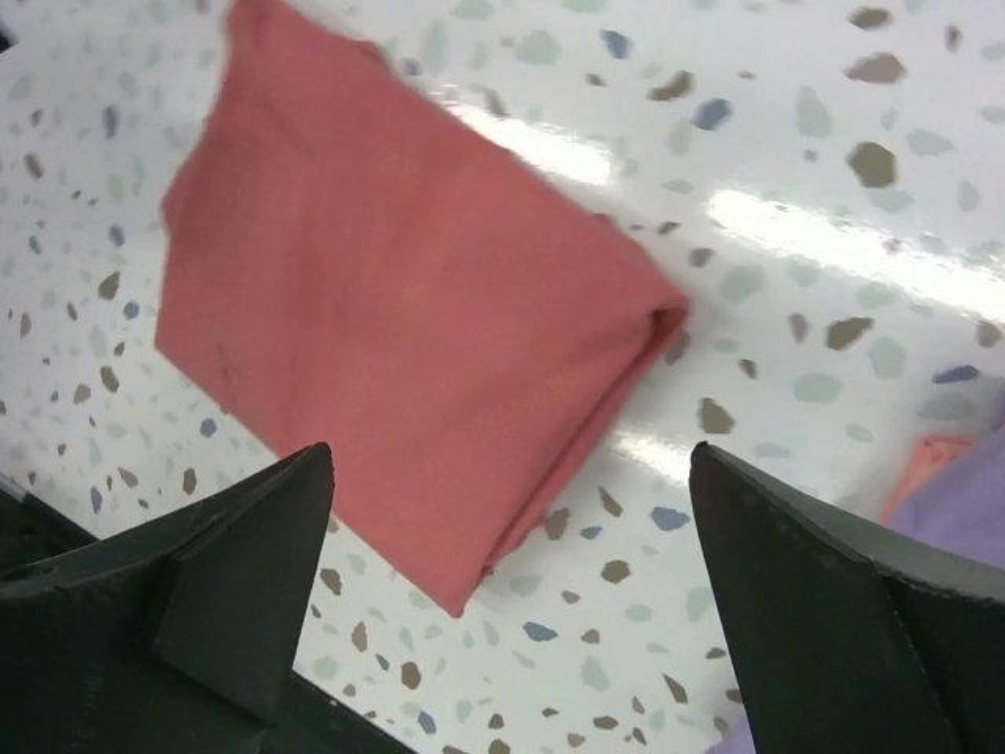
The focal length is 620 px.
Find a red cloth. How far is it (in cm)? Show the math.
Pixel: (385, 294)
Edges: (258, 436), (480, 137)
Apparent span = √((480 − 258)² + (436 − 137)²) = 372 px
True span ≈ 20.6 cm
Depth = focal length × true span / apparent span = 620 × 20.6 / 372 = 34.3 cm
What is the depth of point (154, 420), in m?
0.432
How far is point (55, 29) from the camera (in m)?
0.411
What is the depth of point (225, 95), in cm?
32.5
